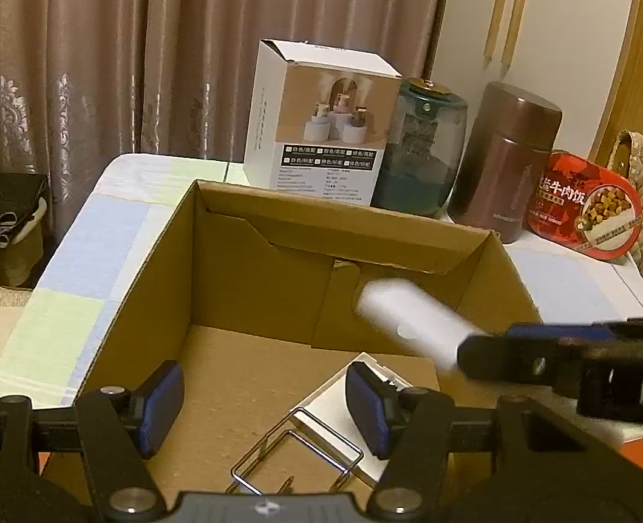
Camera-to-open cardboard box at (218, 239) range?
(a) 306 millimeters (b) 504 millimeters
(a)
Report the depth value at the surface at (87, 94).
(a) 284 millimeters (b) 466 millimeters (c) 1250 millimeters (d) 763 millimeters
(c)
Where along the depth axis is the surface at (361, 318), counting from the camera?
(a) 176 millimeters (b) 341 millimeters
(b)
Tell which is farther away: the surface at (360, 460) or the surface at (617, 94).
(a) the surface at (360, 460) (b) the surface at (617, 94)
(b)
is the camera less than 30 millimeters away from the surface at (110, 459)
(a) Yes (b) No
(b)
